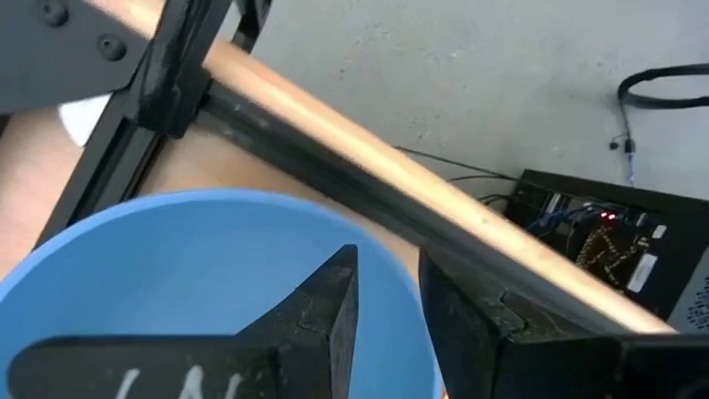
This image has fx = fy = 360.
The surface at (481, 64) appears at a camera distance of 100 centimeters.
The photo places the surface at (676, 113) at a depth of 118 centimeters.
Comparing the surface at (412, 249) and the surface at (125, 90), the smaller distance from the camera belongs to the surface at (125, 90).
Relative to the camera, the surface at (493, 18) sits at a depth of 99 centimeters.
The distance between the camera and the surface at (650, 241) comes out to 68 centimeters.
